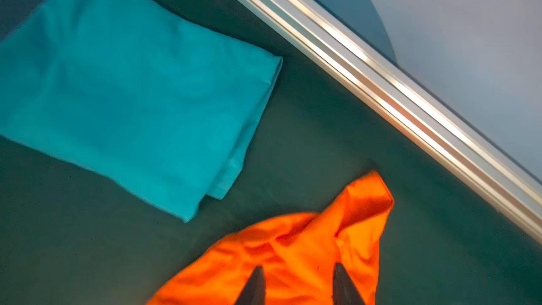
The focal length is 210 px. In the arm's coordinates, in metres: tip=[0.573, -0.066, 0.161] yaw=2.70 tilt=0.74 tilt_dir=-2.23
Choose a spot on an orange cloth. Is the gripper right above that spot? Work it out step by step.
Orange cloth: at (298, 245)
Where the gripper would land: (270, 227)
Error right in the image ≈ 0.032 m
Error up in the image ≈ -0.018 m
Image right, in the arm's axes = (cos(yaw), sin(yaw)) = (cos(2.70), sin(2.70)) = (-0.904, 0.427)
Image up, in the arm's axes = (-sin(yaw), cos(yaw)) = (-0.427, -0.904)
Move = error right × image right + error up × image up = 0.032 × (-0.904, 0.427) + (-0.018) × (-0.427, -0.904) = (-0.021, 0.030) m
New position = tip + move = (0.573, -0.066) + (-0.021, 0.030) = (0.552, -0.036) m
Distance to move = √((-0.021)² + 0.030²) = 0.037 m
Lined up (within 0.02 m)? 0.037 ≥ 0.02, so no
